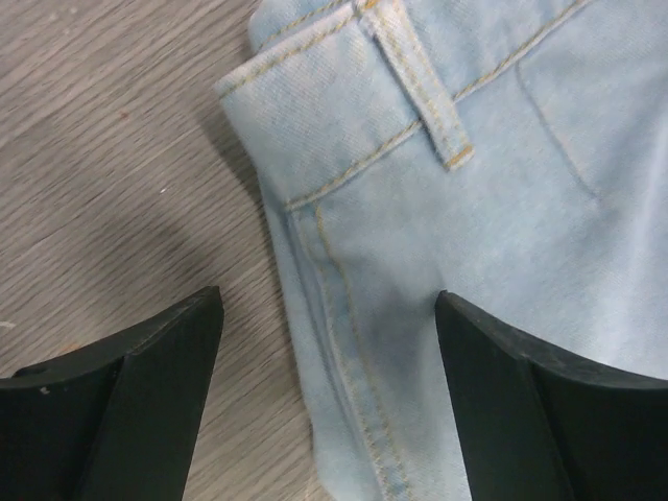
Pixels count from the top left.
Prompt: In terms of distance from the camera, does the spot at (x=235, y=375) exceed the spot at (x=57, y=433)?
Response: Yes.

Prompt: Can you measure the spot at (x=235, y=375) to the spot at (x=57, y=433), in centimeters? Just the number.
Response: 9.4

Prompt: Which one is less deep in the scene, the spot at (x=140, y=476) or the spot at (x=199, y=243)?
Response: spot at (x=140, y=476)

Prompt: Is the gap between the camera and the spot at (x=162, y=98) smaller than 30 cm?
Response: Yes.

